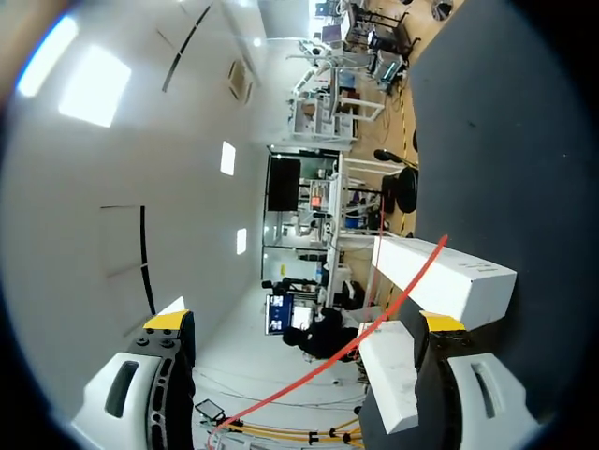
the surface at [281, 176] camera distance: 214.2 cm
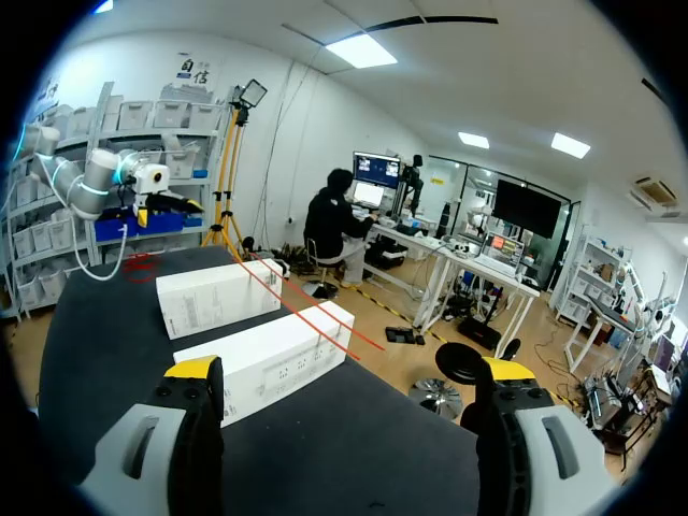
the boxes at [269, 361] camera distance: 25.0 cm
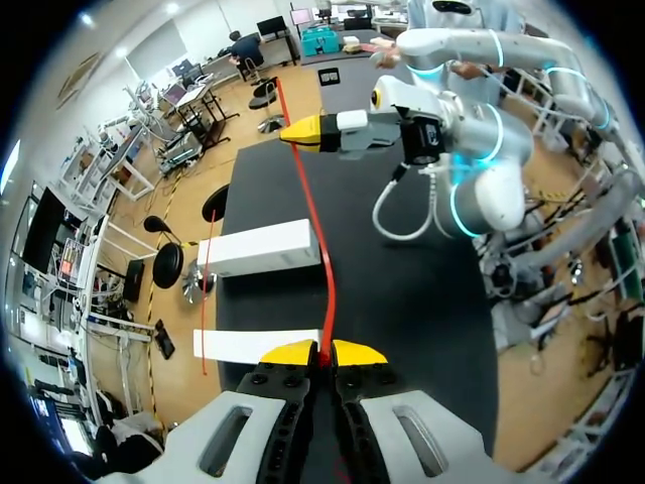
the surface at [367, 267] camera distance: 48.7 cm
